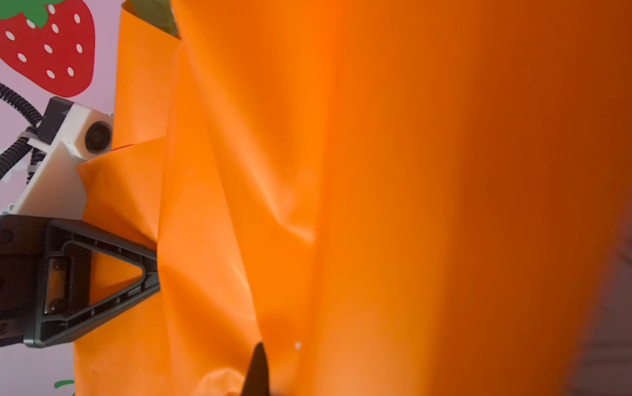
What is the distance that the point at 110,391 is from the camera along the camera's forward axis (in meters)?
0.185

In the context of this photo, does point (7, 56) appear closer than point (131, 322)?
No

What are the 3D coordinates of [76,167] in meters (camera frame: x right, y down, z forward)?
(-0.158, -0.019, 0.208)

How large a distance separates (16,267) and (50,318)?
0.033 metres

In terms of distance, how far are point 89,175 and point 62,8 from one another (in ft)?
1.859

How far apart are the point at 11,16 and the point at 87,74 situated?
0.142 meters

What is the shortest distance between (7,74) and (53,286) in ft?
1.896

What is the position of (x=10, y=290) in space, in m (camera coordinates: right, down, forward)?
(-0.168, 0.048, 0.174)

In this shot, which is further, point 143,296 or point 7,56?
point 7,56

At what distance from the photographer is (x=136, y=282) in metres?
0.188

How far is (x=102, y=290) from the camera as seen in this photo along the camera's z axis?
198mm

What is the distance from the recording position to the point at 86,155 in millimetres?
208

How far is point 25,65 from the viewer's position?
1.770 ft

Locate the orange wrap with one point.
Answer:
(427, 134)

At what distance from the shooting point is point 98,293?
0.650 feet

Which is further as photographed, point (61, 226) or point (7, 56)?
point (7, 56)

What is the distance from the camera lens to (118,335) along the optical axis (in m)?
0.192

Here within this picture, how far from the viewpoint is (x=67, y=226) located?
18.3cm
